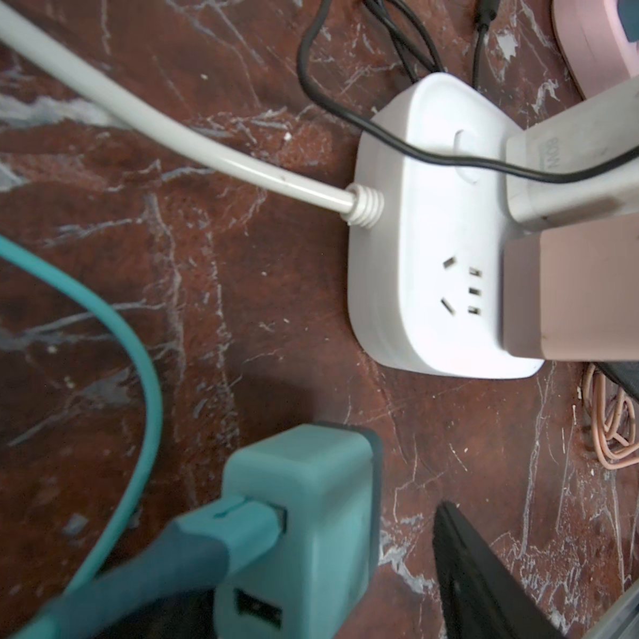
<question>Please check if the fingers are aligned to the white socket at (426,265) within 3 cm.</question>
<answer>no</answer>
<question>Along the gripper's axis, how far is the white socket at (426,265) ahead of the jaws?</question>
<answer>4.6 cm</answer>
